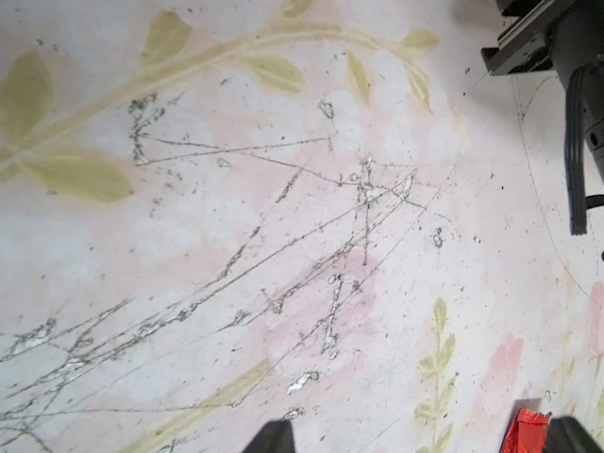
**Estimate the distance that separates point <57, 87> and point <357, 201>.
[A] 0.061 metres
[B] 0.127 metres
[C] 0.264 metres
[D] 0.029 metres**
B

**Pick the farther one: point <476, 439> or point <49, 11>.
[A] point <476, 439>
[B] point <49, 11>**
A

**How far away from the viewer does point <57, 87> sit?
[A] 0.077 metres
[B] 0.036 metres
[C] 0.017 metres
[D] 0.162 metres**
D

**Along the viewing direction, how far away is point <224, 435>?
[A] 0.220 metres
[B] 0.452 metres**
A

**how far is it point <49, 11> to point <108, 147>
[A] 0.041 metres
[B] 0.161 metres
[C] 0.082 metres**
A

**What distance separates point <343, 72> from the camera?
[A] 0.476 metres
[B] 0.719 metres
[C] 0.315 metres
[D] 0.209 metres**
D

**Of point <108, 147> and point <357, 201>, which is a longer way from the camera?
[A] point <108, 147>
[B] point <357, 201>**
B

